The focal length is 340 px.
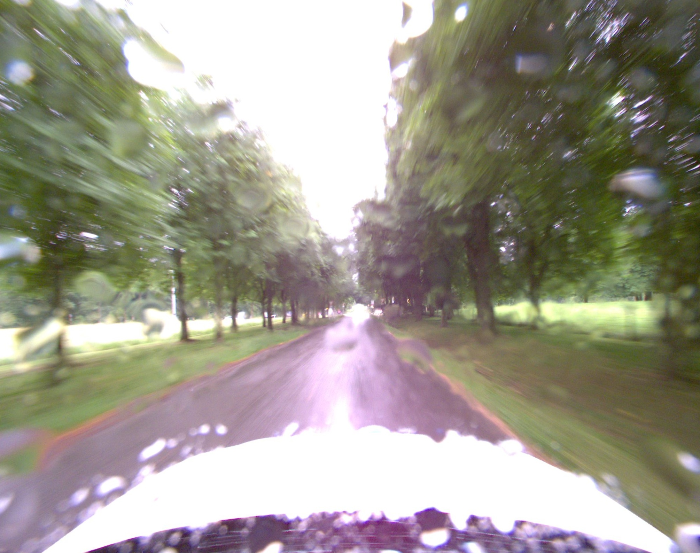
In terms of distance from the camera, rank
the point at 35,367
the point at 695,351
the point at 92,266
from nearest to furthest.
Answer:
the point at 695,351, the point at 35,367, the point at 92,266

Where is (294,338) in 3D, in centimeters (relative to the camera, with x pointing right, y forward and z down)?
(-327, 1970, 363)

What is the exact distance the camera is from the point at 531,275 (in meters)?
20.5

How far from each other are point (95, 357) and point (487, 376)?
1720 cm

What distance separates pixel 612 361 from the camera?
8422 millimetres

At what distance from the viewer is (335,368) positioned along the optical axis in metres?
8.24

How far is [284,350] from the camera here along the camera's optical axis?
1334 centimetres

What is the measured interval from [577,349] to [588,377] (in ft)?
11.8

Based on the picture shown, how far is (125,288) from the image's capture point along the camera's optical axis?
2245cm

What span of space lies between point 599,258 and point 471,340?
844cm

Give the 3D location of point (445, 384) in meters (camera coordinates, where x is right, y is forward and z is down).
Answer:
(1.89, 6.57, 2.14)

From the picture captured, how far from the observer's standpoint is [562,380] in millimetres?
7506

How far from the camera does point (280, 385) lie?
22.2 ft

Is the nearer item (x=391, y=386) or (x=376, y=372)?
(x=391, y=386)

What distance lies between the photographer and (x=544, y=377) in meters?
7.84

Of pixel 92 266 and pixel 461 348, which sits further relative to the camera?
pixel 92 266

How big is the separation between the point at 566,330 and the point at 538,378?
12367 mm

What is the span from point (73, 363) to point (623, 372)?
18.9 meters

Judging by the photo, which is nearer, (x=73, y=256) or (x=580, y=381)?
(x=580, y=381)

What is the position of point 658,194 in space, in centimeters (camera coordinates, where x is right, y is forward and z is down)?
(617, 688, -160)

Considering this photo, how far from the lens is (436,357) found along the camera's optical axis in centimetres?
952

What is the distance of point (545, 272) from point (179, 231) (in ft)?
65.1

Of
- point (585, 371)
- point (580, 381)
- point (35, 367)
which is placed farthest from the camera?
point (35, 367)
